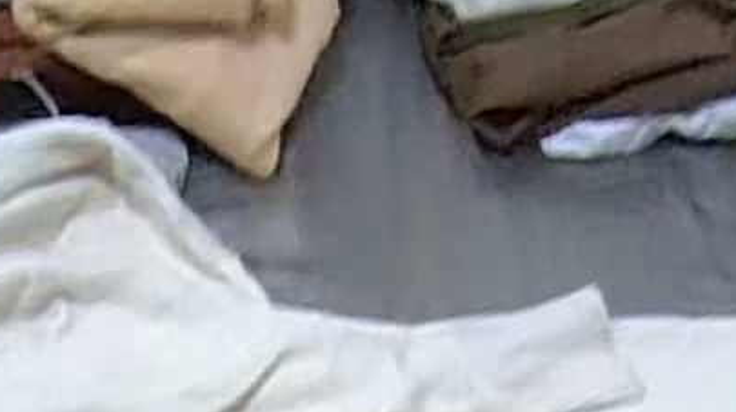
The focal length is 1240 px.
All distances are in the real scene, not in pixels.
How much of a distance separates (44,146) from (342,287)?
0.529 feet

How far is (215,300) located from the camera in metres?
0.585

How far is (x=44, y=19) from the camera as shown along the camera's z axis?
63.1 centimetres

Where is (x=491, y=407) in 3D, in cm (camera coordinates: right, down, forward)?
(5.5, 9.0, 55.3)

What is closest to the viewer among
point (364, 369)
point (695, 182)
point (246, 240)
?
point (364, 369)

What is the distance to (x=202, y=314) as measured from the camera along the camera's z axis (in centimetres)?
58.0

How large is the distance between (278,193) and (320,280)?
0.229 ft

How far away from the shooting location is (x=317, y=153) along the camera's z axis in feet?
2.305

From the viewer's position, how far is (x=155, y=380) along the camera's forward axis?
54.8 cm

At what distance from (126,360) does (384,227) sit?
170 millimetres

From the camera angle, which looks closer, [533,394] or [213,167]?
[533,394]

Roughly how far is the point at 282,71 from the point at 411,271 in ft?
0.446

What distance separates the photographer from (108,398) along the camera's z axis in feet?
1.774

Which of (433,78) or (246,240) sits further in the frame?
(433,78)

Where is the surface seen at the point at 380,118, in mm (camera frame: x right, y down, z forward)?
(8, -52, 733)

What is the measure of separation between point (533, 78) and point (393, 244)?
147mm

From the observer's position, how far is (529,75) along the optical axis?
733 mm

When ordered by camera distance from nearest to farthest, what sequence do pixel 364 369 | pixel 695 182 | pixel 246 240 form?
pixel 364 369 < pixel 246 240 < pixel 695 182

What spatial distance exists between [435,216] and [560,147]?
9.4 cm

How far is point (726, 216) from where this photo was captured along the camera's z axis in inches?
27.23

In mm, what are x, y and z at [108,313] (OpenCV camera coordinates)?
(-122, 50, 585)

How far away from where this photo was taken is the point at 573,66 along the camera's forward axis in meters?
0.735

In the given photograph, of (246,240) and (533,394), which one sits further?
(246,240)
